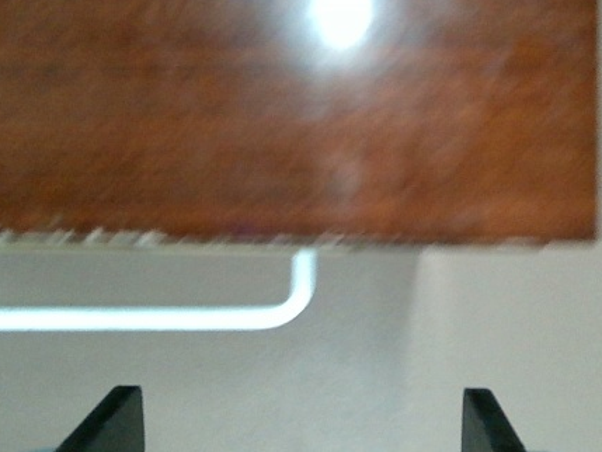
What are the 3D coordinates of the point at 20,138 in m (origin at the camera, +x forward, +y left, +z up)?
(0.157, 0.079, 0.025)

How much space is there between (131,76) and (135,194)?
0.03 metres

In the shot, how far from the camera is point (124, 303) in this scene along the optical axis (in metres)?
0.37

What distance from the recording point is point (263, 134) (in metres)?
0.16

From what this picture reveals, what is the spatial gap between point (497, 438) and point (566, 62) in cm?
11.9

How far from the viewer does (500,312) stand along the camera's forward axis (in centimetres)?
38.3

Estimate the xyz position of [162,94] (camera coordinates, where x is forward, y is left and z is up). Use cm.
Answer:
(16.0, 4.0, 3.8)

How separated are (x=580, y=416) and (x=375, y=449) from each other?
15.4cm

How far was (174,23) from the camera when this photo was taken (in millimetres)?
160

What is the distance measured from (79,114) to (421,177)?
0.334 feet

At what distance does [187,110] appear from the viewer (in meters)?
0.16

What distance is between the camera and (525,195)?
167mm

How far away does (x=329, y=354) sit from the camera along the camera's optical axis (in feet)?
1.23

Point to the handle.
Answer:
[96, 315]

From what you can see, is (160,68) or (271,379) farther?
(271,379)

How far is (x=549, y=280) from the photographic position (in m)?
0.39

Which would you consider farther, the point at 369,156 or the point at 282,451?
the point at 282,451
